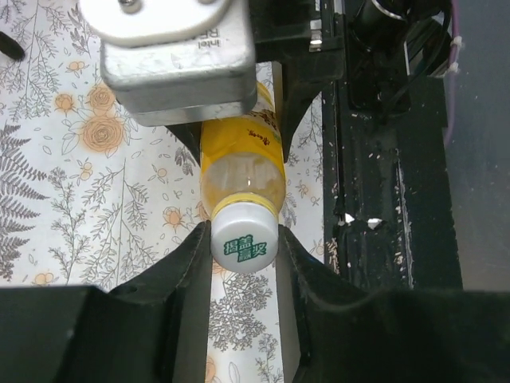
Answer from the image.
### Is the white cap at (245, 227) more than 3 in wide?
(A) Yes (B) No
B

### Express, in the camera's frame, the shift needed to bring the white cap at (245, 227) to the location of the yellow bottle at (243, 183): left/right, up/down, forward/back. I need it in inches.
Left: 0.0 in, up: 0.7 in, forward: 0.9 in.

